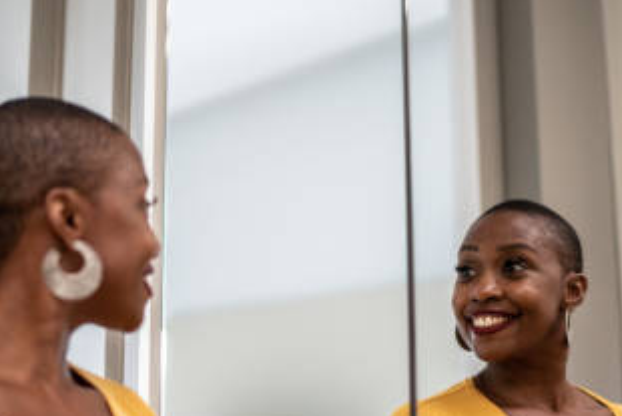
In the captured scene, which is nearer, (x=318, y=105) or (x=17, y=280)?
(x=17, y=280)

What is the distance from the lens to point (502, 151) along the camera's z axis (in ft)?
3.81

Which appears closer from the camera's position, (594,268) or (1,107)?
(1,107)

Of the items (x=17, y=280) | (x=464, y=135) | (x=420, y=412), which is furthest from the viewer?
(x=464, y=135)

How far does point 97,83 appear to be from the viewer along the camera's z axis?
1.06 metres

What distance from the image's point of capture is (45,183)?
2.18 ft

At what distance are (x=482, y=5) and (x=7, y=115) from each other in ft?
2.41

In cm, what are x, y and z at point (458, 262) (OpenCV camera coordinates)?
(14, 5, 98)

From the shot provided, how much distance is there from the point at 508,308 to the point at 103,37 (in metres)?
0.51

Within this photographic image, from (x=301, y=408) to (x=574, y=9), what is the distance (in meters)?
0.67

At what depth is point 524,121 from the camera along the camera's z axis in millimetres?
1204

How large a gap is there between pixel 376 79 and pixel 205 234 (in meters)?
0.25

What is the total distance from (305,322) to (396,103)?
0.27 metres

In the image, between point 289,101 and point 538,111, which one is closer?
point 289,101

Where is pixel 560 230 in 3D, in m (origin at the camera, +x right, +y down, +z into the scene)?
(0.26, 0.02, 1.05)

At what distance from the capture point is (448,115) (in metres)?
1.13

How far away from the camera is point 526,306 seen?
954mm

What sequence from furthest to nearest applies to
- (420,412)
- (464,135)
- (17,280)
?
(464,135) > (420,412) > (17,280)

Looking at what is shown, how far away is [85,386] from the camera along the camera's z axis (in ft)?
2.40

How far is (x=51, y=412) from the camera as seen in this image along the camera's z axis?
66cm

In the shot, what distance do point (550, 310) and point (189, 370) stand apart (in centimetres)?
35

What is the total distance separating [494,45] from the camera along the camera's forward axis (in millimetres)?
1256

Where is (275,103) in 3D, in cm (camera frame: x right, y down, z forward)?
(-4, -11, 102)
